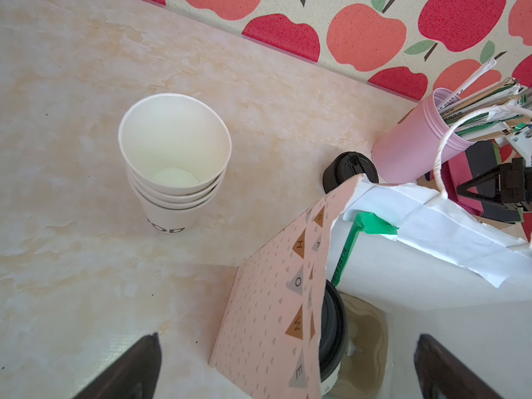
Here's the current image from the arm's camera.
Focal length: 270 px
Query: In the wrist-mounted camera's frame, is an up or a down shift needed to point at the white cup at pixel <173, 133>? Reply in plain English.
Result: In the picture, up.
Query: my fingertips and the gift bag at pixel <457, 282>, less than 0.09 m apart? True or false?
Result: false
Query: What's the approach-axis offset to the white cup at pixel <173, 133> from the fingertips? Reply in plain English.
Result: I'd say 0.206 m.
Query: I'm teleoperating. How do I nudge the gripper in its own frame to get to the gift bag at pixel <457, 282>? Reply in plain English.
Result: Go 0.154 m right, 0.089 m down and 0.121 m forward.
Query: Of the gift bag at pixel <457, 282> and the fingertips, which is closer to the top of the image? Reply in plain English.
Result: The gift bag at pixel <457, 282> is nearer the top of the image than the fingertips.
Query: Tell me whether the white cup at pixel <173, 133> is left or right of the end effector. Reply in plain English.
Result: Left, as far as I can tell.
